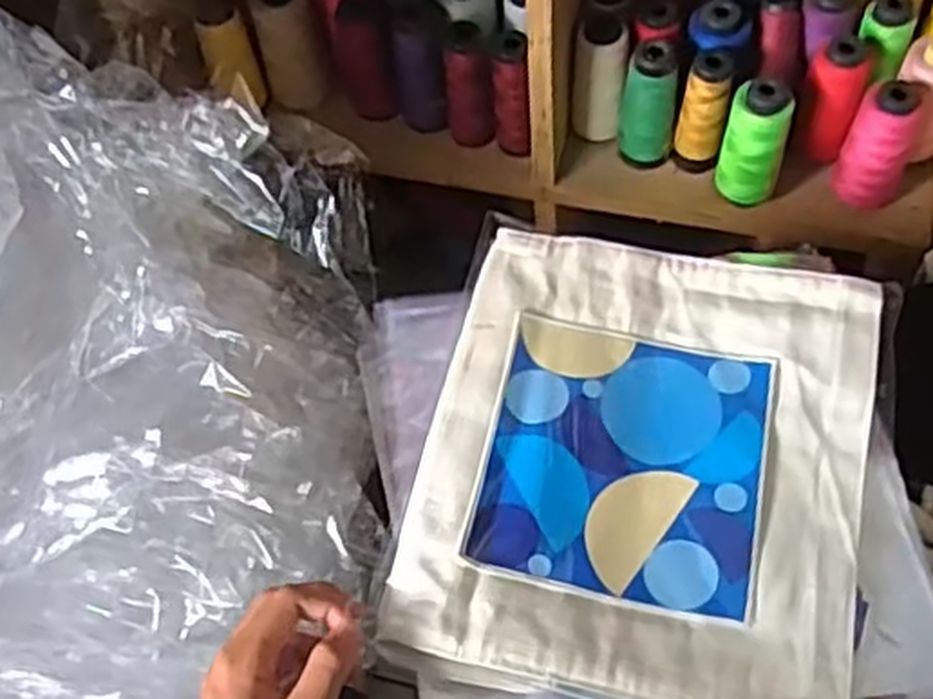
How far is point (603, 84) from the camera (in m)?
0.819
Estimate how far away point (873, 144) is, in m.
0.791
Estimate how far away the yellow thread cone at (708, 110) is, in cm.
83.6
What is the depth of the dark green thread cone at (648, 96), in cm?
83.9
